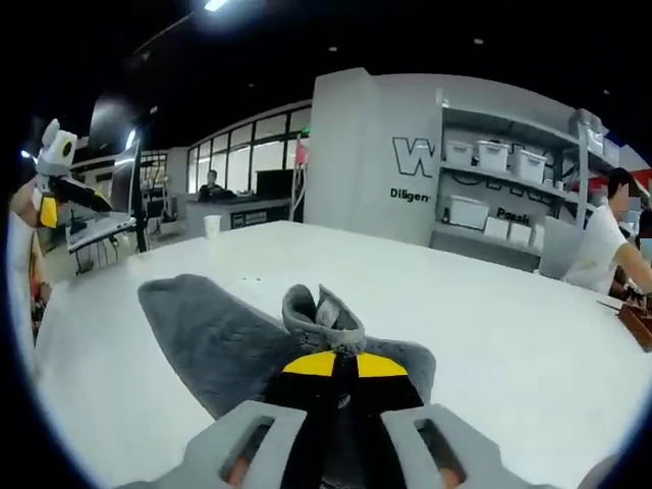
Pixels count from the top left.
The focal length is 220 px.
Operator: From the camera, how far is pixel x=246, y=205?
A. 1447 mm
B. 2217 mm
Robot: B. 2217 mm
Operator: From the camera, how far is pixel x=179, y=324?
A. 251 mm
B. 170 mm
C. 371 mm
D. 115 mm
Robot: A. 251 mm
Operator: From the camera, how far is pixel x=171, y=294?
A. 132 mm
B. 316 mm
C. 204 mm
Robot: B. 316 mm
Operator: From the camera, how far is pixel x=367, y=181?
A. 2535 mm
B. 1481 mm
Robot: A. 2535 mm
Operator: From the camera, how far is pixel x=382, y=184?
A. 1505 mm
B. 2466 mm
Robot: B. 2466 mm
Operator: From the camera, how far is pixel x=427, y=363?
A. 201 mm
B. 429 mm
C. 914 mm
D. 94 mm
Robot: A. 201 mm
